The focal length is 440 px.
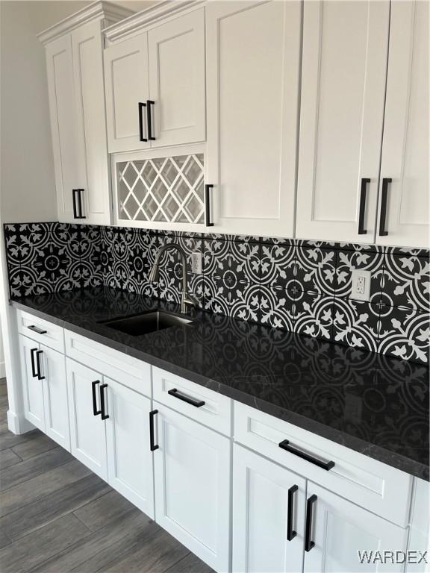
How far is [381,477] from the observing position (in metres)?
1.13

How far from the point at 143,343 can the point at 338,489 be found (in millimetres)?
973

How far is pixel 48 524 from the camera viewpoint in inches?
83.0

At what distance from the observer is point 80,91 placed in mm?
2430

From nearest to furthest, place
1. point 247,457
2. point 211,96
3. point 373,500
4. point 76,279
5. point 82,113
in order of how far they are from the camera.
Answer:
point 373,500 < point 247,457 < point 211,96 < point 82,113 < point 76,279

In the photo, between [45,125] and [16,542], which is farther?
[45,125]

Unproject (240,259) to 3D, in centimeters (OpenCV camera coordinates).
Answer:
(12, -13, 217)

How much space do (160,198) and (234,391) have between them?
3.67 ft

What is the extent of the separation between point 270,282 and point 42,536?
5.15 ft

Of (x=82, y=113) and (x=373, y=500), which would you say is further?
(x=82, y=113)

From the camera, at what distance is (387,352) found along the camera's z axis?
1.71 m

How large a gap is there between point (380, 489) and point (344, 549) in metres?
0.25

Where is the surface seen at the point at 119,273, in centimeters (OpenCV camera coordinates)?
(-63, -9, 295)

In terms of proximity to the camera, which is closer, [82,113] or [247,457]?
[247,457]

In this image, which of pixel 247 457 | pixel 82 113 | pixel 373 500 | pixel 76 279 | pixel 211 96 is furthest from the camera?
pixel 76 279

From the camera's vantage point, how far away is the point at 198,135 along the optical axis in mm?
1847

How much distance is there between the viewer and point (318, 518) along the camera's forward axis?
1297 millimetres

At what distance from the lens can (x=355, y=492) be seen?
3.91 feet

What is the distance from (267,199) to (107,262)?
5.54 ft

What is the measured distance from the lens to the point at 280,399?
136 cm

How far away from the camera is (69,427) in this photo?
2.45 meters

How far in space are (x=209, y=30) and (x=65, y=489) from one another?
2.31 m

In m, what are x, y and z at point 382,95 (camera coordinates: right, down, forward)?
(0.49, -0.56, 1.29)
